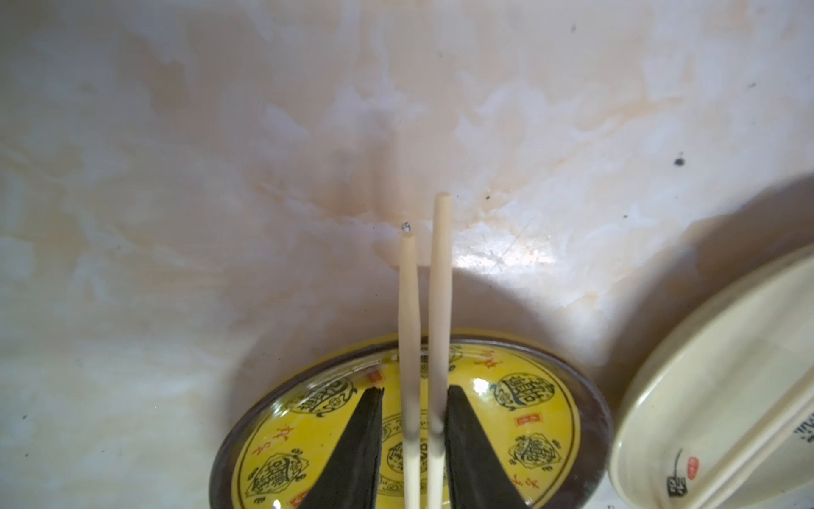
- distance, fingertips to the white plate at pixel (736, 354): 14.2 cm.
